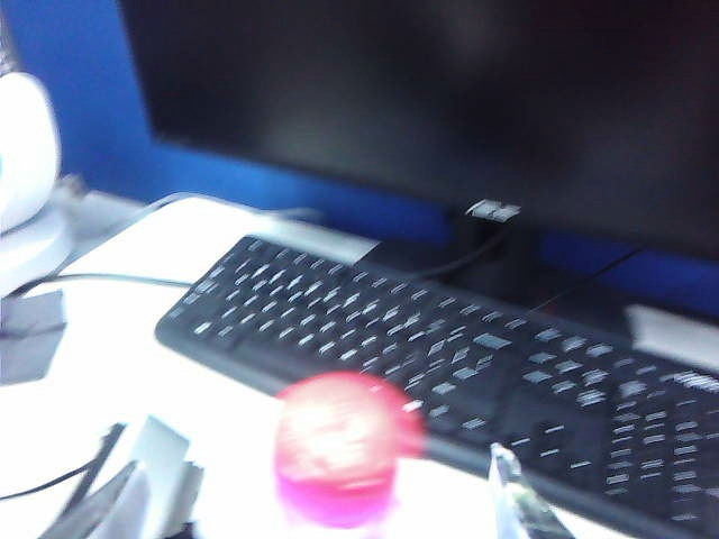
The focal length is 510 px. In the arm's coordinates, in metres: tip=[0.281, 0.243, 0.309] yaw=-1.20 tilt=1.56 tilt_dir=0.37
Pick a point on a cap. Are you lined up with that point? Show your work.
Cap: pixel (338, 449)
Going straight down, the gripper lands at: (321, 507)
Error right in the picture ≈ 0.004 m
Error up in the picture ≈ 0.009 m
Picture right, in the arm's axes = (cos(yaw), sin(yaw)) = (cos(-1.20), sin(-1.20)) = (0.362, -0.932)
Picture up, in the arm's axes = (-sin(yaw), cos(yaw)) = (0.932, 0.362)
Move = error right × picture right + error up × picture up = 0.004 × (0.362, -0.932) + 0.009 × (0.932, 0.362) = (0.010, 0.000) m
Goal = tip + move = (0.281, 0.243) + (0.010, 0.000) = (0.291, 0.243) m
Distance to move = √(0.010² + 0.000²) = 0.010 m
Lined up (within 0.02 m)? 0.010 < 0.02, so yes
